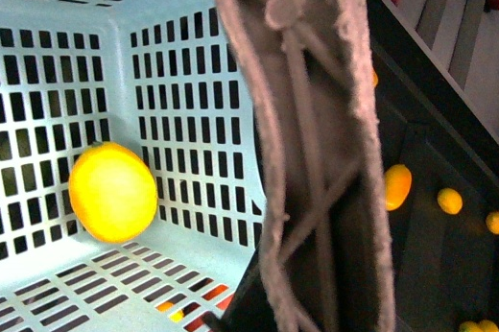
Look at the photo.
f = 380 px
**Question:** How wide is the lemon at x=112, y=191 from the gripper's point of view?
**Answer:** Looks like 6.5 cm.

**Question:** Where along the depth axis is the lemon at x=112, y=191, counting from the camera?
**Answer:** Around 28.8 cm.

